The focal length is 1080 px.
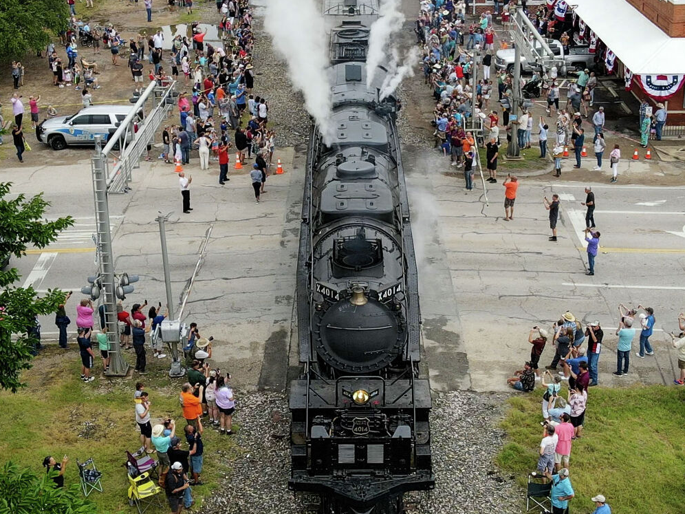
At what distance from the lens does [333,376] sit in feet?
57.9

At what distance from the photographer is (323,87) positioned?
27729 millimetres

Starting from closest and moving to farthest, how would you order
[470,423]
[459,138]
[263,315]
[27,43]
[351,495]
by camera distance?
[351,495]
[470,423]
[263,315]
[459,138]
[27,43]

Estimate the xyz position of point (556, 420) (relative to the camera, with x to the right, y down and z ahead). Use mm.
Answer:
(3724, 2827, 19027)

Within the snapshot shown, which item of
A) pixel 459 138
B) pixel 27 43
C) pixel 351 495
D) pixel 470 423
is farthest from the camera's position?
pixel 27 43

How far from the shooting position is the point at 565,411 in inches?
751

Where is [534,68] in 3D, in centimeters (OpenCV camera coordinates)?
(701, -690, 3943)

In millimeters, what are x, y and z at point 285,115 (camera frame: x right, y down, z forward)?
(-2037, -5002, 38124)

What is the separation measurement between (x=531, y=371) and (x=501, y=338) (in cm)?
217

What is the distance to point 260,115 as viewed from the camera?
35.4m

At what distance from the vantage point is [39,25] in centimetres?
4314

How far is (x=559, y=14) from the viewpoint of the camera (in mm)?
47367

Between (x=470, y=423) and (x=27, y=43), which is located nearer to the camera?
(x=470, y=423)

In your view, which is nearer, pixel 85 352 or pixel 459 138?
pixel 85 352

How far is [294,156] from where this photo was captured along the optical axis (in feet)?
114

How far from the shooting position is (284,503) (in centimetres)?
1799

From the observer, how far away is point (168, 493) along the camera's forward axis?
57.6 feet

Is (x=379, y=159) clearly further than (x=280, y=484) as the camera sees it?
Yes

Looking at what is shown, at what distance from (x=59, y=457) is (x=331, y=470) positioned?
5.56 m

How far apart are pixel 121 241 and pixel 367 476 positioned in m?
14.1

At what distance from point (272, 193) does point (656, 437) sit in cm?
1519

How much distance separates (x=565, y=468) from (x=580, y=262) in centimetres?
975

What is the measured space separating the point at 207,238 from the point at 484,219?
751 centimetres
